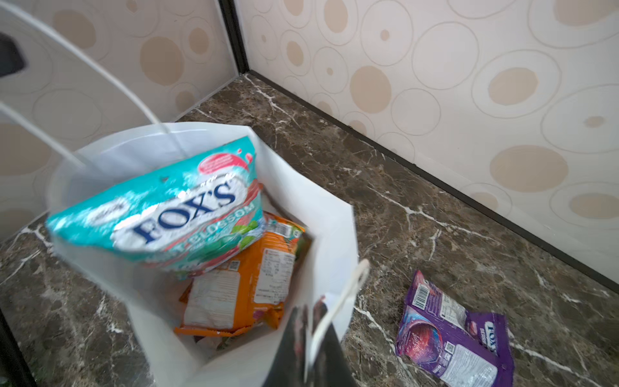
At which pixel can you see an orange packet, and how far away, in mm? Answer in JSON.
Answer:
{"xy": [248, 285], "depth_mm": 187}

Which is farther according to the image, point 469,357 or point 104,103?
point 104,103

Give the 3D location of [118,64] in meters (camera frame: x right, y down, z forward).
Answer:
(-0.418, -0.263, 0.476)

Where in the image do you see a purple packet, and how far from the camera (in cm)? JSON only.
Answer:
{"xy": [451, 339], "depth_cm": 32.0}

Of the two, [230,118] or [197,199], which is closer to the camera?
[197,199]

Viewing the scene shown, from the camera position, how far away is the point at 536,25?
284mm

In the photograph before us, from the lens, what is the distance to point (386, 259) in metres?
0.42

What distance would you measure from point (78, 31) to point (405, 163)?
725 mm

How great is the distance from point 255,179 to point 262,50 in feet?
1.97

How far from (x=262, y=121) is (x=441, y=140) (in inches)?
17.15

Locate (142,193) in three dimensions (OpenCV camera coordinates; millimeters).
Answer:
(-109, 1, 141)

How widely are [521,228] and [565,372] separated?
0.765 feet

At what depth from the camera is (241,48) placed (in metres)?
0.67

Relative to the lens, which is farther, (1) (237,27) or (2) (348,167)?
(1) (237,27)

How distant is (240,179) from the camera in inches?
6.38

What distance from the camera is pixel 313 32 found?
49.4 centimetres

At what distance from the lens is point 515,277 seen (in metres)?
0.41

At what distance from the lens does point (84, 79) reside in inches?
17.49

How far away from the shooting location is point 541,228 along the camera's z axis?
1.489ft
